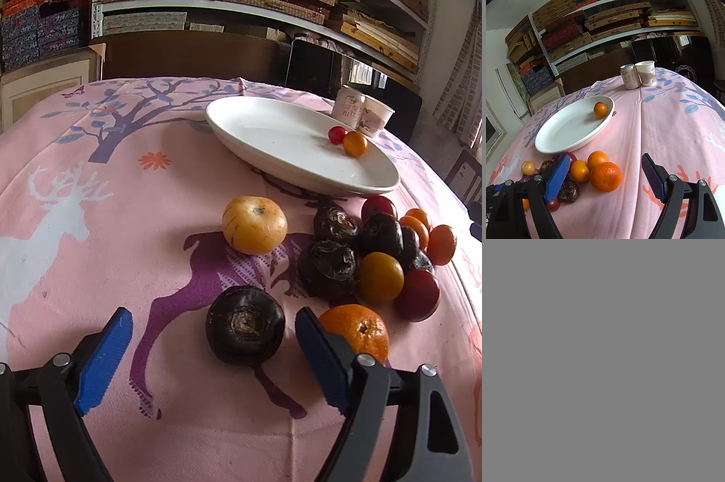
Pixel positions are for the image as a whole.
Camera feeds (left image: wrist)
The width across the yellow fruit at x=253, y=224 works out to 1.7 inches.
